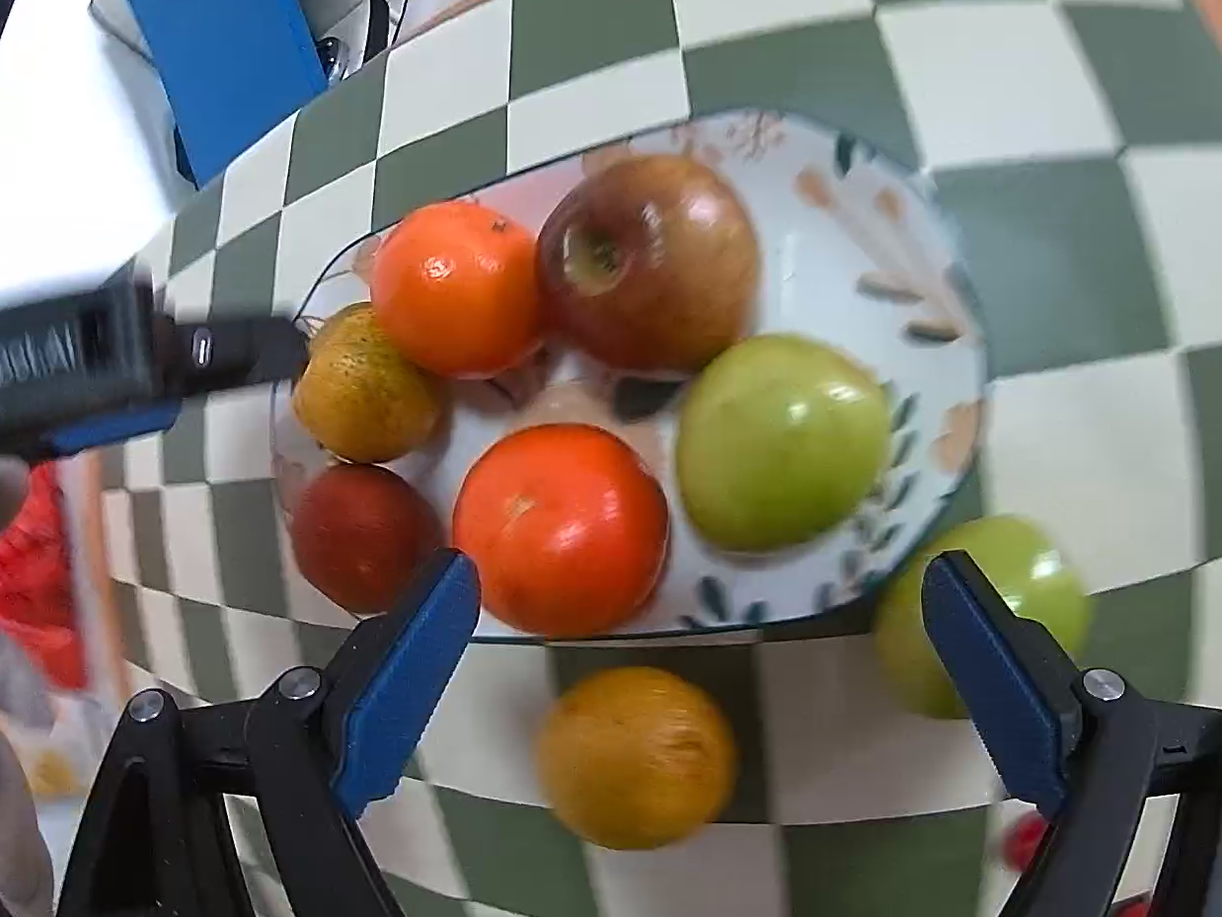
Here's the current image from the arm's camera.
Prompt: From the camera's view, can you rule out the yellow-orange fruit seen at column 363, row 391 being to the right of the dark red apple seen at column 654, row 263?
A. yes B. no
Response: A

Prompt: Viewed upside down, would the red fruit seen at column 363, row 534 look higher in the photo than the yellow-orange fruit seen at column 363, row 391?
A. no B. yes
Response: B

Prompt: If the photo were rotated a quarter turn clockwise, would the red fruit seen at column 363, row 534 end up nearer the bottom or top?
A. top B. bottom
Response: A

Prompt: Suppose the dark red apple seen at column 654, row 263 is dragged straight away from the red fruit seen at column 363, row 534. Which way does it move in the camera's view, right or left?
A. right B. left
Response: A

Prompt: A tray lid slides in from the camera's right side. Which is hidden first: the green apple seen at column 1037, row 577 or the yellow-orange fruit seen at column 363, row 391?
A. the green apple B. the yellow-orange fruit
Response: A

